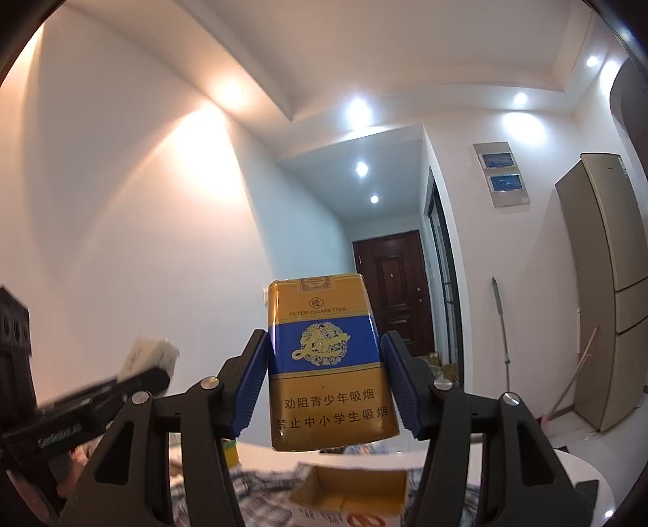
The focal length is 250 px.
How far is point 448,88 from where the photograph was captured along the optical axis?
49.13 inches

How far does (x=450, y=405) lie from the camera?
63 millimetres

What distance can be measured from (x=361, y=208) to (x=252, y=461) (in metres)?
3.40

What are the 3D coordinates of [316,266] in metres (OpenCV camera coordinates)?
(-0.064, -0.050, 2.569)

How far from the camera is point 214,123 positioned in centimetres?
120.8

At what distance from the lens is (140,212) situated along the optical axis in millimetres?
746

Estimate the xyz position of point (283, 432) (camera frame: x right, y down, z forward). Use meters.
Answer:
(-0.016, 0.067, 0.086)

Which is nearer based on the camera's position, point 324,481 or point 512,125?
point 324,481

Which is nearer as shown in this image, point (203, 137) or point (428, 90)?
point (203, 137)

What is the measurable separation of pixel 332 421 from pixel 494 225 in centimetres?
172.5

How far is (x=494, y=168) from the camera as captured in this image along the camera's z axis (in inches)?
53.00

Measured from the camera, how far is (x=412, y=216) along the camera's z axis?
401.5cm

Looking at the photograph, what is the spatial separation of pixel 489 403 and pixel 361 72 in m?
1.85

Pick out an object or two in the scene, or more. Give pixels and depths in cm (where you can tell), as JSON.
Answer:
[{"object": "gold-and-blue cigarette pack", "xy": [328, 369], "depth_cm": 10.0}, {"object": "tabletop", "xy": [476, 465]}, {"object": "open cardboard box", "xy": [352, 497]}]

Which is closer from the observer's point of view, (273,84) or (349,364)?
(349,364)

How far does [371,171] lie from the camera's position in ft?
7.93

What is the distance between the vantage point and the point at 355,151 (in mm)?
1938

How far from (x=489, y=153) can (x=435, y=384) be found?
6.391ft
